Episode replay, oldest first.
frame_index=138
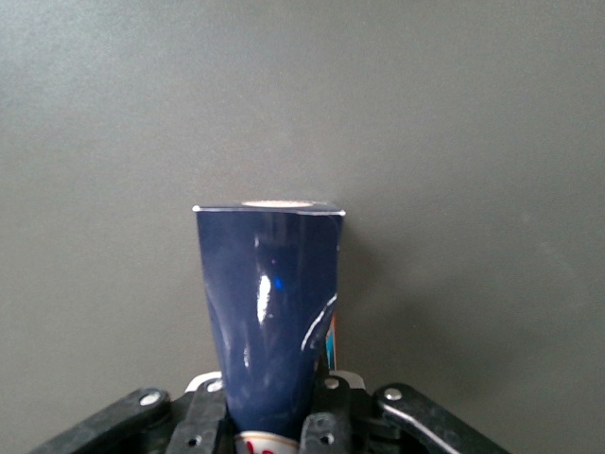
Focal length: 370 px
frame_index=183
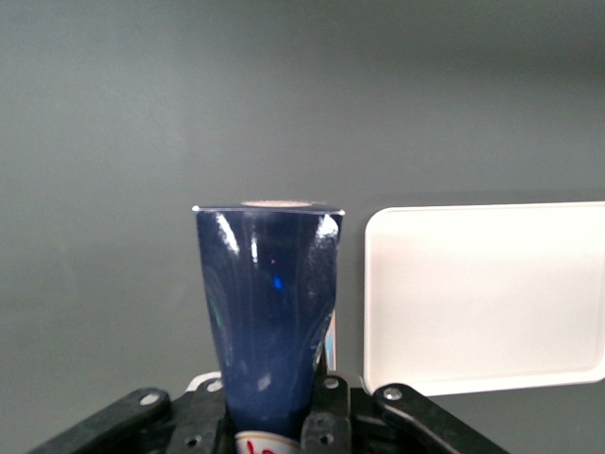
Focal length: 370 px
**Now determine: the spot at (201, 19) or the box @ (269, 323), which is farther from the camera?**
spot at (201, 19)

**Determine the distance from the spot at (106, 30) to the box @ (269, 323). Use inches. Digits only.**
17.4

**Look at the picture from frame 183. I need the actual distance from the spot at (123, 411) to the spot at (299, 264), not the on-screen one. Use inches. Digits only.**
2.6

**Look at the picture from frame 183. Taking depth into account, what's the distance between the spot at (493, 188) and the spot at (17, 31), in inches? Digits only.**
23.1

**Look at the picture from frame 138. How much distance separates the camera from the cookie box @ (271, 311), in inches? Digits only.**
4.3

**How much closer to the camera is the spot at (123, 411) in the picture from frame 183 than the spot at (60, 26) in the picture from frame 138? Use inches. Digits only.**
4.4

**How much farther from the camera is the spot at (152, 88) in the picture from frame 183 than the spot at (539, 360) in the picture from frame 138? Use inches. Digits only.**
7.7

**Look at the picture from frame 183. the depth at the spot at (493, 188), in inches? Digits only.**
19.1

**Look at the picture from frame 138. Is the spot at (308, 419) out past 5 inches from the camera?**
no

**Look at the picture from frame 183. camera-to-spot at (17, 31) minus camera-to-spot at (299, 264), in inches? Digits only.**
11.4

